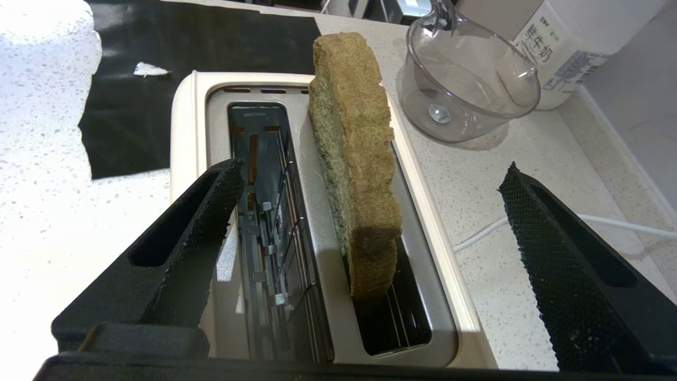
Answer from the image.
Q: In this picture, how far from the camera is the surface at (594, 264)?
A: 84 mm
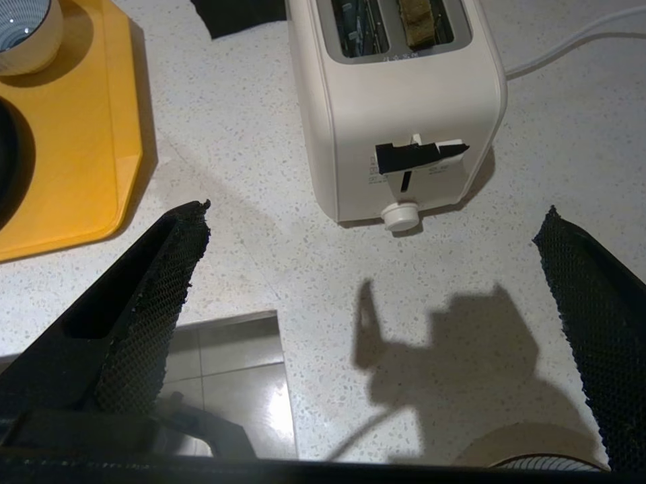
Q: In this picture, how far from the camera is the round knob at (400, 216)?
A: 355 mm
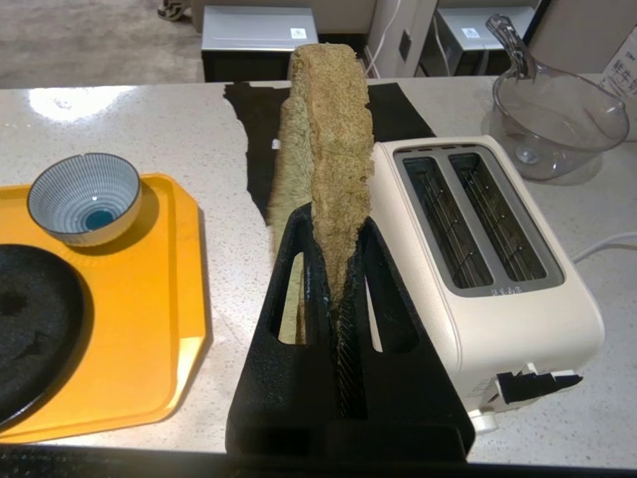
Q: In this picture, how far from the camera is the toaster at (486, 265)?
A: 322 mm
